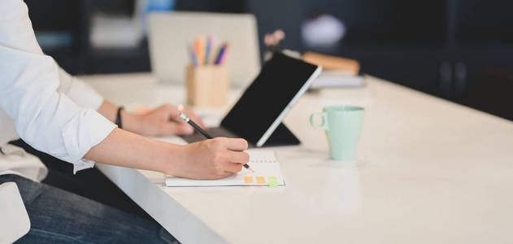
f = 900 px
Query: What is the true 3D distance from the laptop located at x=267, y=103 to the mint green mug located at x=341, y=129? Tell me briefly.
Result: The laptop located at x=267, y=103 and the mint green mug located at x=341, y=129 are 0.20 metres apart.
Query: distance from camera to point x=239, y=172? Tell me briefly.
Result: Point x=239, y=172 is at a depth of 1.57 metres.
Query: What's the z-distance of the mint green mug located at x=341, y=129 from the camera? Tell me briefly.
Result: The mint green mug located at x=341, y=129 lies at roughly 1.66 metres from the camera.
